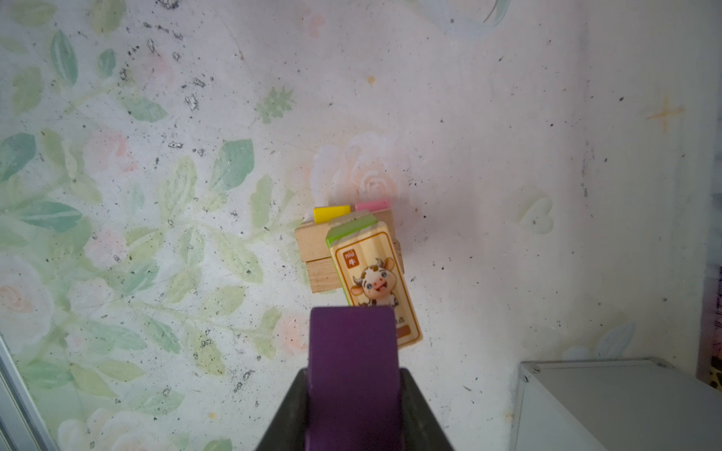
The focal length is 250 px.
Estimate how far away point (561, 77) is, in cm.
22.0
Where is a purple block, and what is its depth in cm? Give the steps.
Position in the image: (354, 376)
Edges: (307, 378), (400, 378)
Apparent size = 400 - 307 = 93 px
True size ≈ 2.9 cm
Distance = focal length * true size / apparent size = 250 * 2.9 / 93 = 7.8 cm
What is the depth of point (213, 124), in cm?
21.6
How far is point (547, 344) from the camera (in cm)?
26.8
